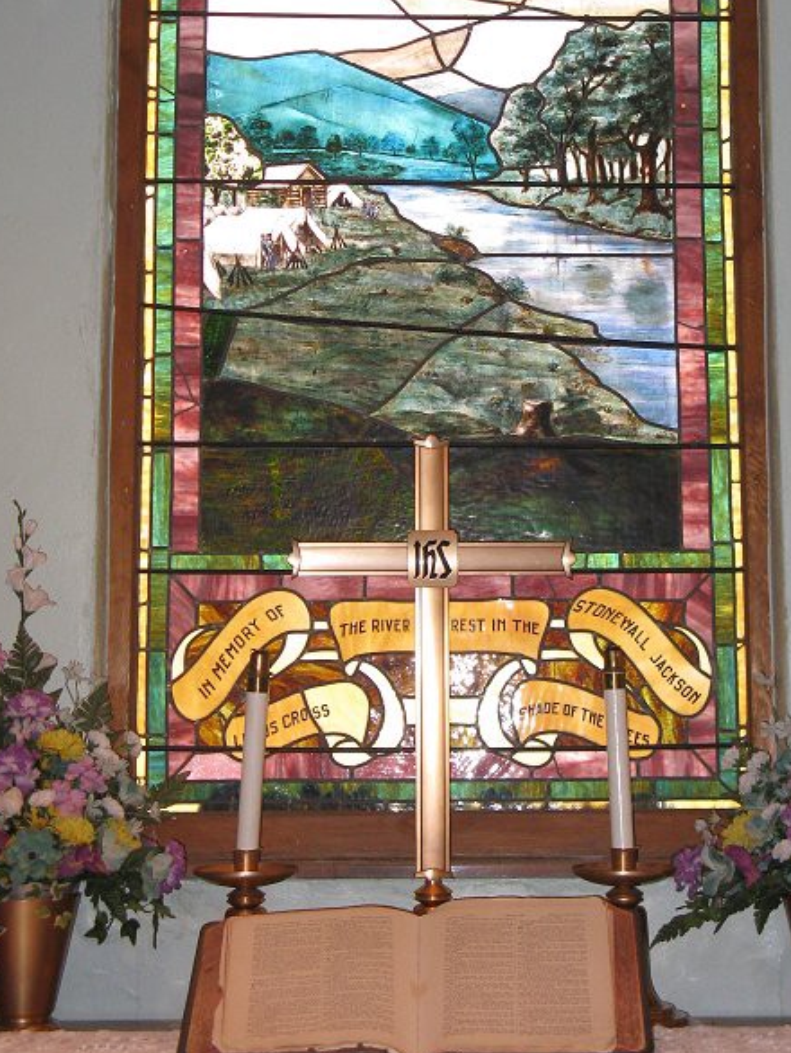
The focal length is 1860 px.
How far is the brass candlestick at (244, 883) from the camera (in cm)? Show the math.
Edges: (193, 872), (294, 872)
Actual size ≈ 16.5 cm
Apparent size = 294 - 193 = 101 px
Distance from the camera = focal length * actual size / apparent size = 1860 * 16.5 / 101 = 303.9 cm
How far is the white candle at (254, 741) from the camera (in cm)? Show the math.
Edges: (259, 651), (247, 855)
Actual size ≈ 34.6 cm
Apparent size = sqrt((259 - 247)^2 + (855 - 651)^2) = 204 px
Distance from the camera = focal length * actual size / apparent size = 1860 * 34.6 / 204 = 315.5 cm
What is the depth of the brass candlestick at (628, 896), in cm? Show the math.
Edges: (603, 859), (687, 1024)
Actual size ≈ 29.8 cm
Apparent size = sqrt((687 - 603)^2 + (1024 - 859)^2) = 185 px
Distance from the camera = focal length * actual size / apparent size = 1860 * 29.8 / 185 = 299.6 cm
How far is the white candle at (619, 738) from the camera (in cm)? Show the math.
Edges: (614, 648), (623, 853)
Actual size ≈ 34.2 cm
Apparent size = sqrt((623 - 614)^2 + (853 - 648)^2) = 205 px
Distance from the camera = focal length * actual size / apparent size = 1860 * 34.2 / 205 = 310.3 cm
